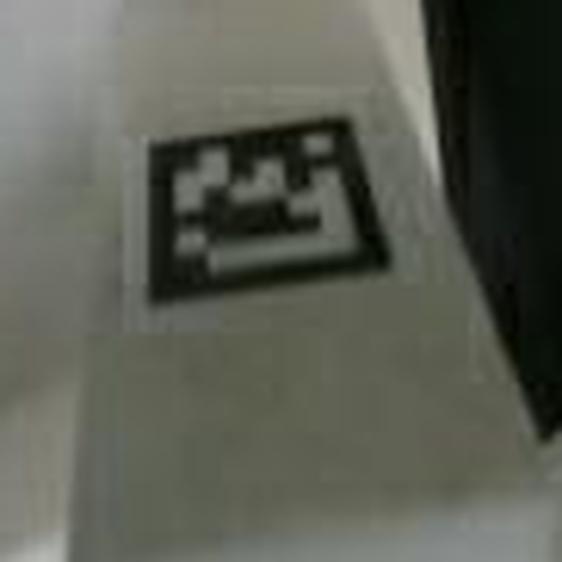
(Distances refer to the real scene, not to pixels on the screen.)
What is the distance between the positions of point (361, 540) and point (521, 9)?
0.108 meters

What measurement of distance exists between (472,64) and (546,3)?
0.49 inches

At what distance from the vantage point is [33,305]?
15.2 centimetres

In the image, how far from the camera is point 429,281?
0.238 ft

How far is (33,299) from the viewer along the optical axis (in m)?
0.152

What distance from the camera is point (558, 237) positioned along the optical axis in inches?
6.51

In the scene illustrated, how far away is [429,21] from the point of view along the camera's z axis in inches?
6.02

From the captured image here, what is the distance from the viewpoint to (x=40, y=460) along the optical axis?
14.7 centimetres

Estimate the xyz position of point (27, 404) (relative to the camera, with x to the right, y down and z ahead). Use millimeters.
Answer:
(-41, 11, 155)

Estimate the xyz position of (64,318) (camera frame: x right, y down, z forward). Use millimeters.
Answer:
(-34, 3, 153)

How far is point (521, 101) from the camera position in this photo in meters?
0.158

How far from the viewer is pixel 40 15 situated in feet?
0.462

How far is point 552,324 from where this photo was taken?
169 millimetres

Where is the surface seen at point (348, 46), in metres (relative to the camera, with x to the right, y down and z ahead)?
(0.007, -0.014, 0.100)
